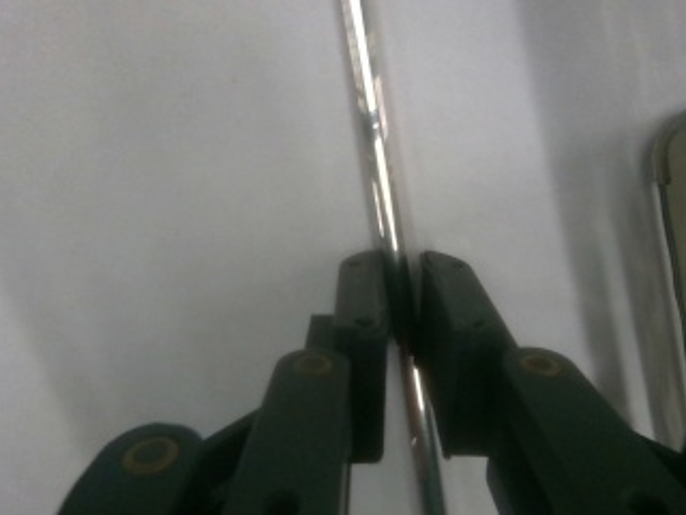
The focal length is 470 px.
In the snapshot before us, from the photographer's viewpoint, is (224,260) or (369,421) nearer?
(369,421)

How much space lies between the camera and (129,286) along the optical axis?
0.358ft

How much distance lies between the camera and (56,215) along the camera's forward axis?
0.11 metres

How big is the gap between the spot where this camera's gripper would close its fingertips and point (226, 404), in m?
0.05

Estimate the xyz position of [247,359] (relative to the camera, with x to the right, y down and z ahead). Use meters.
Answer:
(-0.023, 0.024, 0.113)

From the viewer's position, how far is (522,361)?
0.07 m

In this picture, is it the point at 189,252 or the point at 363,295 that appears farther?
the point at 189,252

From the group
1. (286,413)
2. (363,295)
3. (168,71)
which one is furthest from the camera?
(168,71)

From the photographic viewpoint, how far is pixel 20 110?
101 mm

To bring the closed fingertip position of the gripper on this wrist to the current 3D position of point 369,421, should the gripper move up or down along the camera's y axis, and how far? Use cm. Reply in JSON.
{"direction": "down", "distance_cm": 1.8}

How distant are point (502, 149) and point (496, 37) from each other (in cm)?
2.4

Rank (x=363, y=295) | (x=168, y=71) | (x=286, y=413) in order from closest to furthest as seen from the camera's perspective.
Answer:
(x=286, y=413) < (x=363, y=295) < (x=168, y=71)

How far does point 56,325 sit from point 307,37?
0.09 meters

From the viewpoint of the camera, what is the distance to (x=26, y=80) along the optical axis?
0.329ft

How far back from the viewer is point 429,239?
101mm

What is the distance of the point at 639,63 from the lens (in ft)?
0.33

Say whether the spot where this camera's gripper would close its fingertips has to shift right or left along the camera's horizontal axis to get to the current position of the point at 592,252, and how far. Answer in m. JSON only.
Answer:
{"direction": "right", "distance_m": 0.046}

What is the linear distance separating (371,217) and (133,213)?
5.3 centimetres

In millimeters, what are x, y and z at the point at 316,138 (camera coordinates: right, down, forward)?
(-6, -26, 103)

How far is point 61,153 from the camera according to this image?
4.06 inches

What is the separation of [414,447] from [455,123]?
2.84 inches

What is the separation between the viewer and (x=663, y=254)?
4.23 inches

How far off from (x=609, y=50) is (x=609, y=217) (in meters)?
0.04

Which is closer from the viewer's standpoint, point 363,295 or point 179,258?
point 363,295

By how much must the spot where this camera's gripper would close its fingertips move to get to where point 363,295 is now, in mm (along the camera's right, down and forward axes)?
(-9, 0, -33)

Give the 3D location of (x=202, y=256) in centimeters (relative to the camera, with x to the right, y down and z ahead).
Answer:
(-3.2, 0.0, 10.8)

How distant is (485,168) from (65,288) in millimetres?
100
